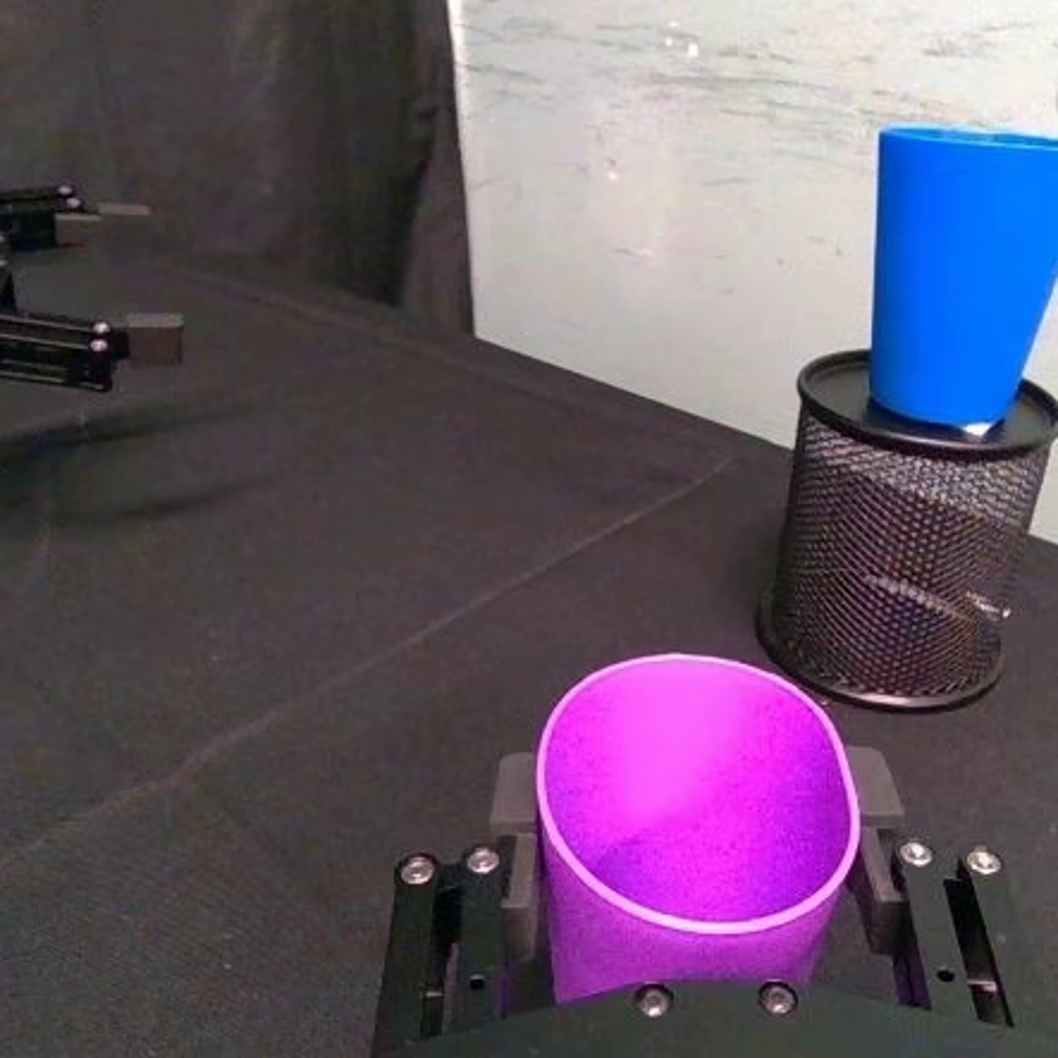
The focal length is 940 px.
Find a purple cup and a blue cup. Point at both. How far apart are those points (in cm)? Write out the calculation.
Purple cup: at (696, 827), depth ≈ 17.6 cm
Blue cup: at (970, 275), depth ≈ 26.2 cm
Offset across the image ≈ 14.9 cm
Depth offset = 26.2 - 17.6 = 8.6 cm
Distance = √(offset across the image² + depth offset²) = √(14.9² + 8.6²) = 17.2 cm
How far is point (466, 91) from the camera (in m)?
0.985
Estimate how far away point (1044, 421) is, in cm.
29.3
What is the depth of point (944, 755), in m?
0.295
